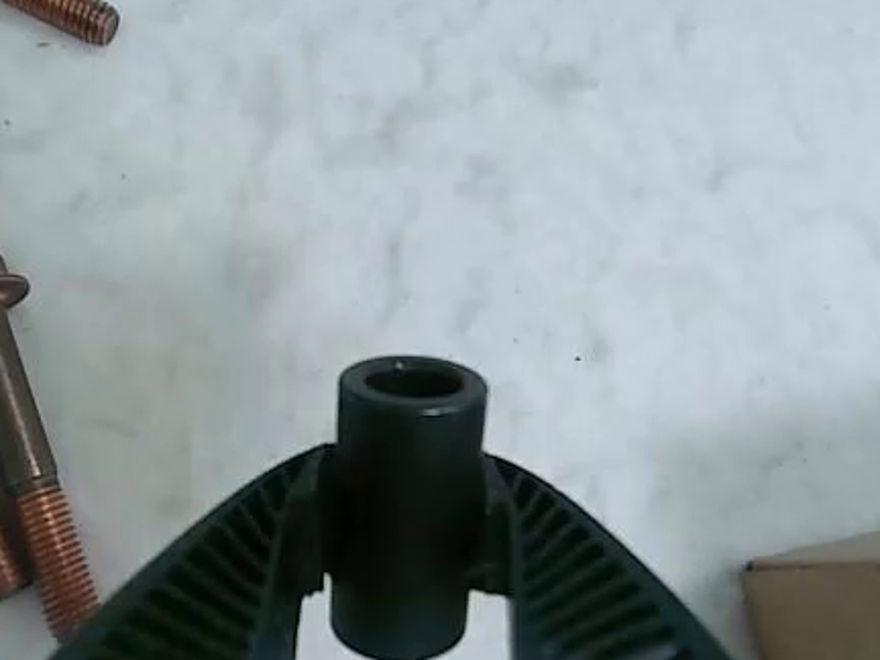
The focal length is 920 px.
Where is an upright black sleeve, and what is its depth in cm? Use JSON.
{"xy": [408, 530], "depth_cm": 12.1}
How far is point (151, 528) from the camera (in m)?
0.179
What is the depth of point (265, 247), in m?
0.198
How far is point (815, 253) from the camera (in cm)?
22.0
